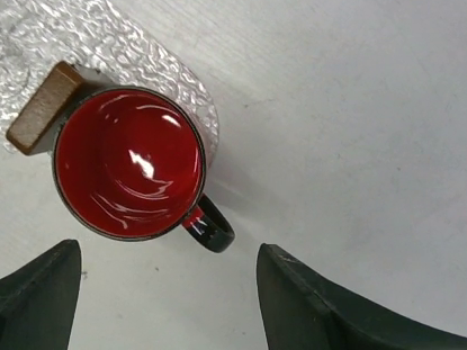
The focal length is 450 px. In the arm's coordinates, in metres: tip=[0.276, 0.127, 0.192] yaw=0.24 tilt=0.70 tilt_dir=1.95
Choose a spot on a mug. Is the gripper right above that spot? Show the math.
Mug: at (126, 147)
Where the gripper would land: (190, 200)
Error right in the picture ≈ -0.053 m
Error up in the picture ≈ 0.023 m
Picture right, in the arm's axes = (cos(yaw), sin(yaw)) = (cos(0.24), sin(0.24)) = (0.971, 0.238)
Picture up, in the arm's axes = (-sin(yaw), cos(yaw)) = (-0.238, 0.971)
Move = error right * picture right + error up * picture up = -0.053 * (0.971, 0.238) + 0.023 * (-0.238, 0.971) = (-0.057, 0.010) m
Goal = tip + move = (0.276, 0.127) + (-0.057, 0.010) = (0.219, 0.137) m
Distance to move = sqrt((-0.057)^2 + 0.010^2) = 0.058 m
Lined up (within 0.02 m)? 0.058 >= 0.02, so no
